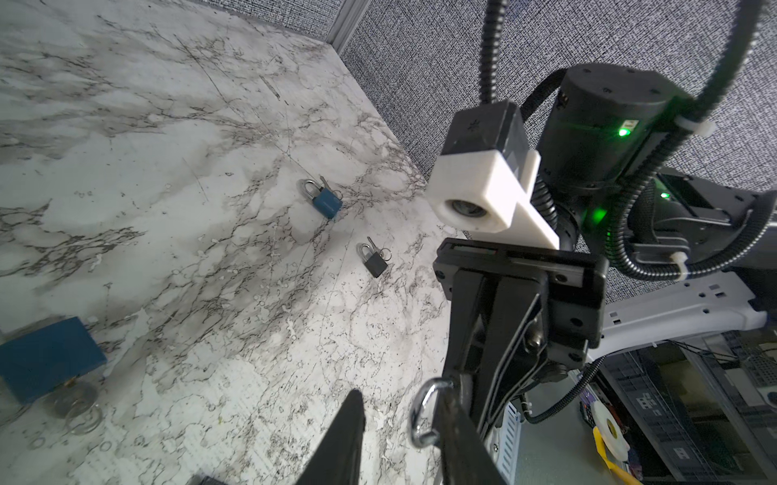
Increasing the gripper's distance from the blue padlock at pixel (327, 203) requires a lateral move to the right.
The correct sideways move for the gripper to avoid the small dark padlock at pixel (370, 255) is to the right.
